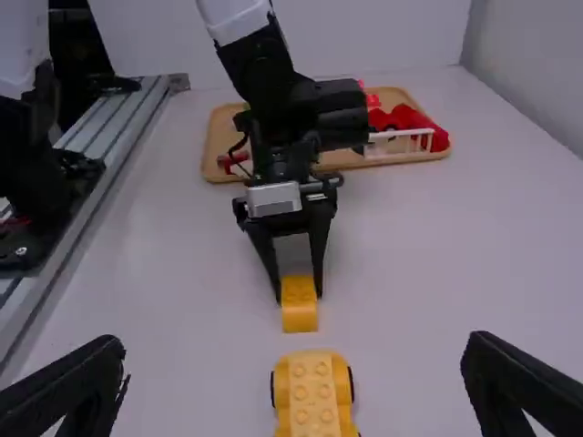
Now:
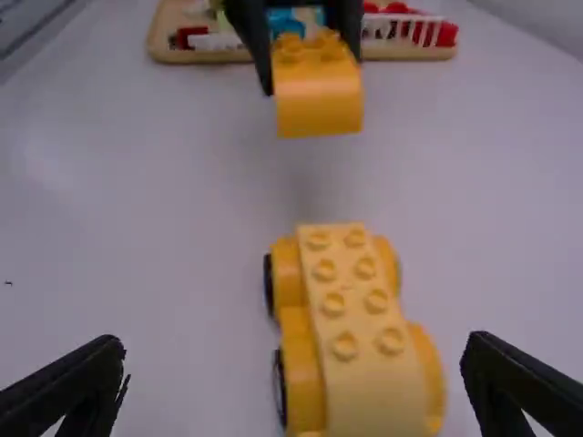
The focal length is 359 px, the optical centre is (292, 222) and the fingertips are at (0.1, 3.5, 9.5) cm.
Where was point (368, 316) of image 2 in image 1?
[320, 424]
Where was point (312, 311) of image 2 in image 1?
[290, 418]
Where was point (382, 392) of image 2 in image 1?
out of view
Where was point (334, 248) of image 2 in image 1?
[308, 376]
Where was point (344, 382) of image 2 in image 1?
out of view
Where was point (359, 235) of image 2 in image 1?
[325, 366]
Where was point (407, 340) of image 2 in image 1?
out of view
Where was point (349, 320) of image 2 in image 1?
[308, 427]
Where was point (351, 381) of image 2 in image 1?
out of view
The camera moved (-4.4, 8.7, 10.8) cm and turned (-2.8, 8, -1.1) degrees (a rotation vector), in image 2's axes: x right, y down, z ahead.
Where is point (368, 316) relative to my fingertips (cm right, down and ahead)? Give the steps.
In image 1: (320, 424)
Lens distortion: small
Corrected for the turn = (320, 424) rotated by (2.8, -8, 1.1) degrees = (266, 401)
Shift in x = 266 - 368 = -102 px
Pixels from centre = 266 - 292 = -26 px
Depth = (focal length · move right - pixels from centre · move ahead) / shift = (359 · (-4.4) - (-26) · 10.8) / (-102) = (-1579.6 - (-280.8)) / (-102) = -1298.8 / (-102) = 12.7 cm
Right of the camera = (x - centre x) · depth / focal length = (368 - 292) · 12.7 / 359 = 2.7 cm
Down from the camera = (y - centre y) · depth / focal length = (316 - 222) · 12.7 / 359 = 3.3 cm
Offset = (right, down, depth) - fingertips = (2.7, 3.3, 12.7) - (0.1, 3.5, 9.5) = (2.6, -0.2, 3.2) cm
Between the fingers? no
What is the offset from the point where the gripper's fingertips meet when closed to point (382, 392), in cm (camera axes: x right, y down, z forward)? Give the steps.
In image 1: out of view, so can't triangulate
Depth ≈ 11.2 cm
Right of the camera = (x - centre x) · depth / focal length = (382 - 292) · 11.2 / 359 = 2.8 cm
Down from the camera = (y - centre y) · depth / focal length = (392 - 222) · 11.2 / 359 = 5.3 cm
Offset = (right, down, depth) - fingertips = (2.8, 5.3, 11.2) - (0.1, 3.5, 9.5) = (2.7, 1.8, 1.7) cm
Between the fingers? no
